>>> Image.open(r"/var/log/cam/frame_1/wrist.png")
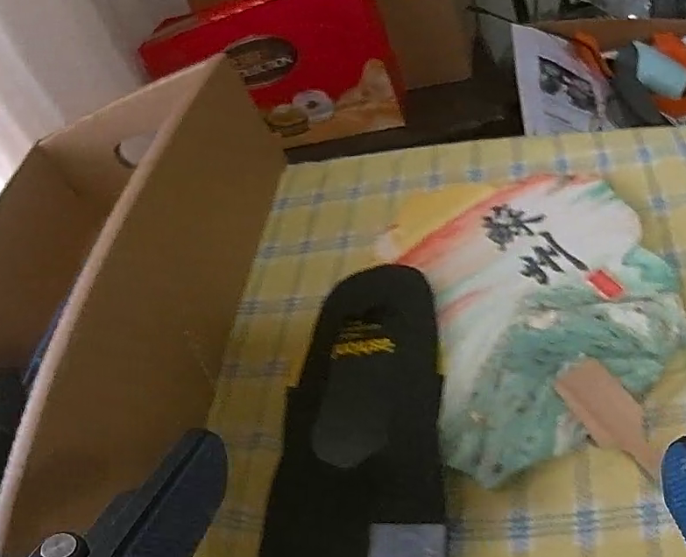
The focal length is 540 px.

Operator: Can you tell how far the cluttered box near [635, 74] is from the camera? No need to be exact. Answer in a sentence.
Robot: Its depth is about 59 centimeters.
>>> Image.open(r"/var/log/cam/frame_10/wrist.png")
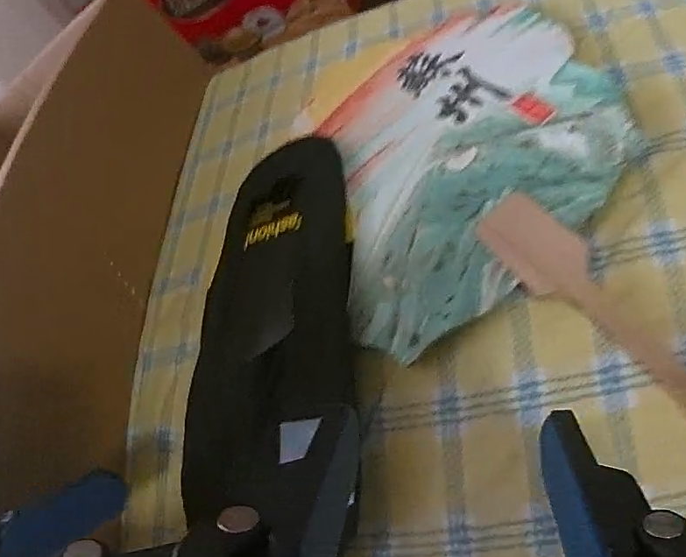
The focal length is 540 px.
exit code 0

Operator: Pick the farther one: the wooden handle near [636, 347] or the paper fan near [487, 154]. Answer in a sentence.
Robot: That would be the paper fan.
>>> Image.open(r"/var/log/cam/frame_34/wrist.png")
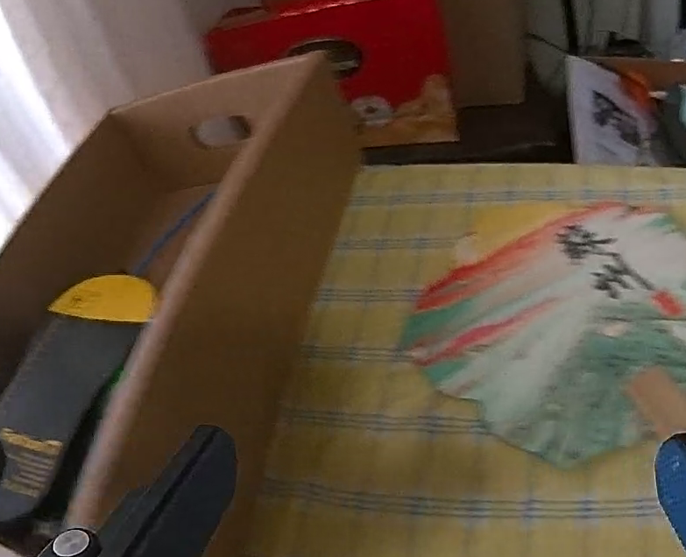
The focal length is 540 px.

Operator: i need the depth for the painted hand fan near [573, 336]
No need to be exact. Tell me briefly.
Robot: 29 centimeters.
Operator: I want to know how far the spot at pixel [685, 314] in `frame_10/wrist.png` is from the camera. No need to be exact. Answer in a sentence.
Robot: The spot at pixel [685, 314] in `frame_10/wrist.png` sits about 16 centimeters away.
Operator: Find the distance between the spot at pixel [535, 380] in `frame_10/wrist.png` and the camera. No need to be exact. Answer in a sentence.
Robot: That's 18 centimeters.
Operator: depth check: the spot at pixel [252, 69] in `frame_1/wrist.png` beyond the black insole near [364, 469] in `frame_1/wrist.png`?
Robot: yes
